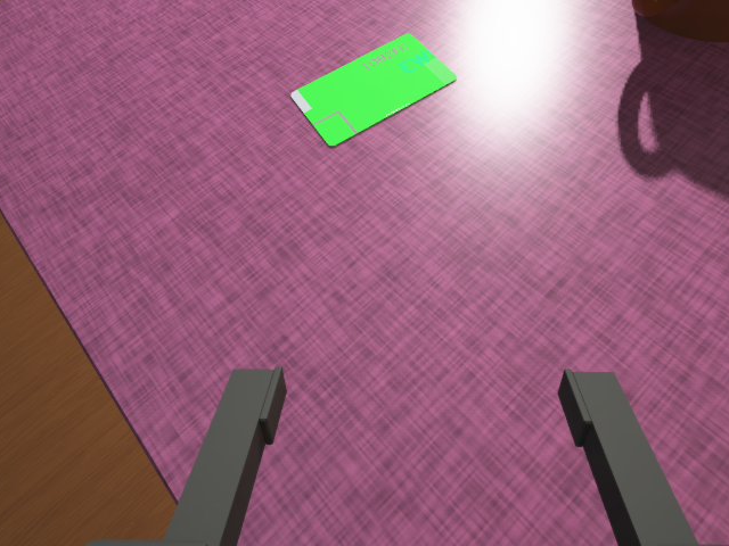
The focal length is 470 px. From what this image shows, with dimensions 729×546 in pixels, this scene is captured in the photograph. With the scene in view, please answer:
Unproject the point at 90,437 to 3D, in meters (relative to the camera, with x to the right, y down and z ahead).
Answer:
(-0.582, 0.353, 1.056)

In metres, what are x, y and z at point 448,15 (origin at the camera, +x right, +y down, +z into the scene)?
(0.054, -0.166, 0.297)

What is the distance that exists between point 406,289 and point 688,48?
0.702 feet

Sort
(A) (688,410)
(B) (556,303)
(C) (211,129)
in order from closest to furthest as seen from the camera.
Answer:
(A) (688,410) → (B) (556,303) → (C) (211,129)

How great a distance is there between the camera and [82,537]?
0.96 m

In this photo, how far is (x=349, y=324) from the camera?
0.684 feet

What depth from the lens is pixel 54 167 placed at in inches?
11.48

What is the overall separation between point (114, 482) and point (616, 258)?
3.607ft

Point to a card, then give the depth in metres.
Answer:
[371, 89], 0.276 metres

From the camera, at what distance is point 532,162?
0.760 feet

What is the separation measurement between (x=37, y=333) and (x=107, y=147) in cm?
114.1

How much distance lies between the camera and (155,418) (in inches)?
8.08

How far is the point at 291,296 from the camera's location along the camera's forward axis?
0.22 m

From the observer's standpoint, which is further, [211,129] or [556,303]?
[211,129]

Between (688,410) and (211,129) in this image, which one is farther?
(211,129)

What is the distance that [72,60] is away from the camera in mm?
341

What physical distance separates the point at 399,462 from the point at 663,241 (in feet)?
0.49

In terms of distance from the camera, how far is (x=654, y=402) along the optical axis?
0.556 ft
